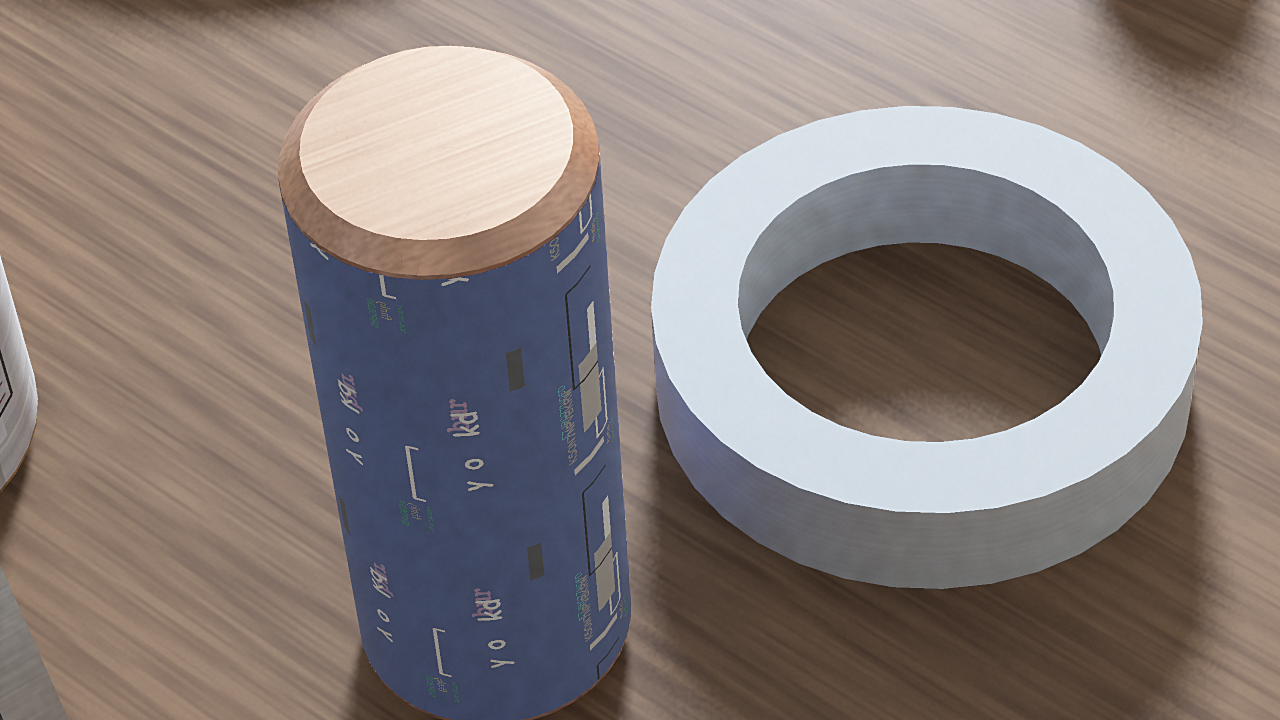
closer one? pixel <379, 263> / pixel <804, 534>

pixel <379, 263>

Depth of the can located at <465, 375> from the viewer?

51.6 cm

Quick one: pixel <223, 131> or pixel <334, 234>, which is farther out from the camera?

pixel <223, 131>

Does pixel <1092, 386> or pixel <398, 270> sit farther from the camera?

pixel <1092, 386>

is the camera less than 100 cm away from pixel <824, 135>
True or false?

true

